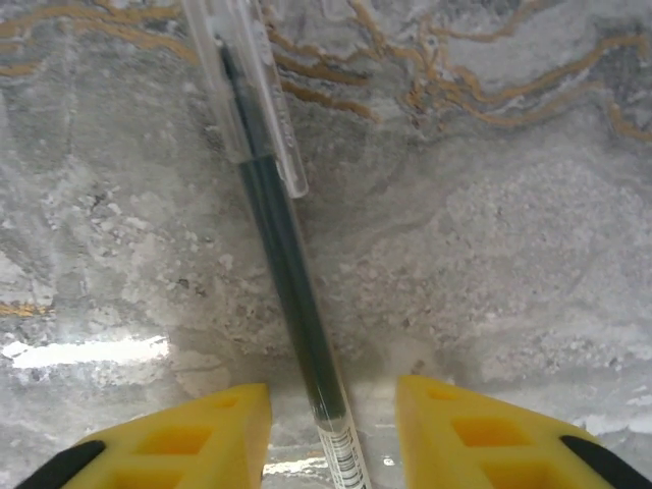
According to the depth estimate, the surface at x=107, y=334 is 8 cm from the camera.
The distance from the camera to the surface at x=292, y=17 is 7 cm.
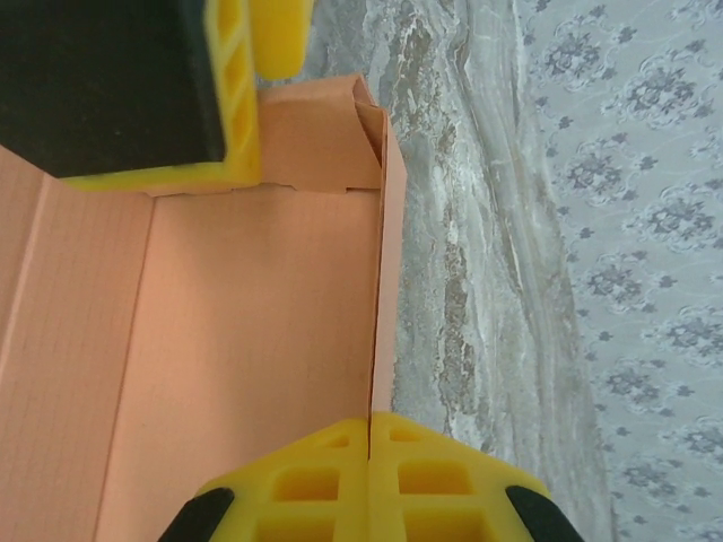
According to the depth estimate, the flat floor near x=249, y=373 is 14 cm from the camera.
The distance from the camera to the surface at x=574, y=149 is 45 cm.
